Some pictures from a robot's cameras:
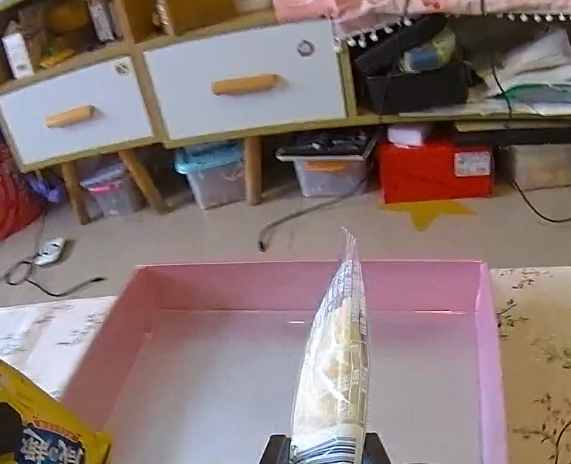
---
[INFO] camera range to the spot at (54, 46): 1064 mm
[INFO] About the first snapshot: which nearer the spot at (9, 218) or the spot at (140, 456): The spot at (140, 456)
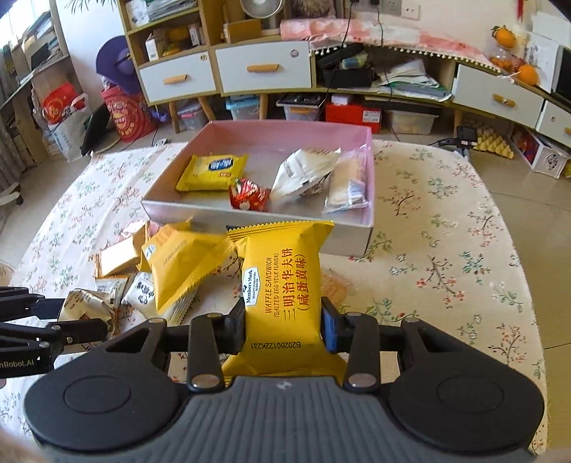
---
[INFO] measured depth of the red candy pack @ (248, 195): 269 mm
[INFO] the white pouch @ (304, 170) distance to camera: 277 mm
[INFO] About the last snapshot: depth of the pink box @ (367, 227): 221 mm
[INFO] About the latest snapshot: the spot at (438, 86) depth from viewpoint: 751 mm
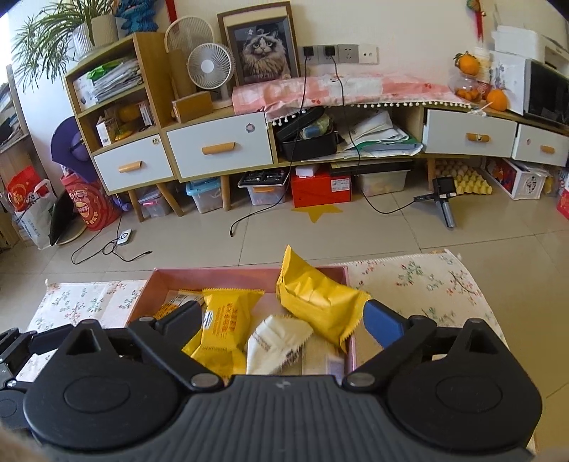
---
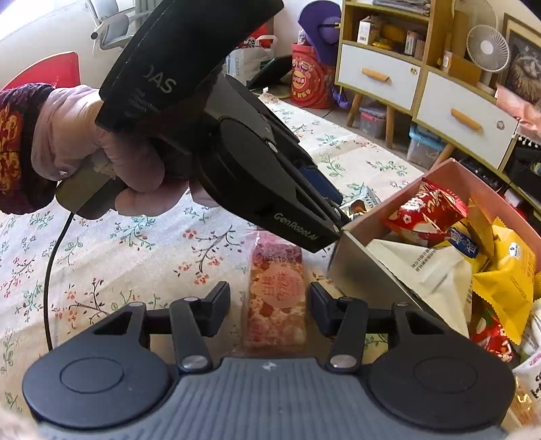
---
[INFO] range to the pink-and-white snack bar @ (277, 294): 123 mm
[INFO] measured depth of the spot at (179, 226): 212 mm
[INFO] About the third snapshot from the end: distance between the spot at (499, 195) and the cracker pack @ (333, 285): 944 mm
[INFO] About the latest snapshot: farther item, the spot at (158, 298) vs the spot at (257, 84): The spot at (257, 84)
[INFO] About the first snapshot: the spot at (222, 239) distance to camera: 1078 mm
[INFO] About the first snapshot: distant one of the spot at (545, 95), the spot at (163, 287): The spot at (545, 95)
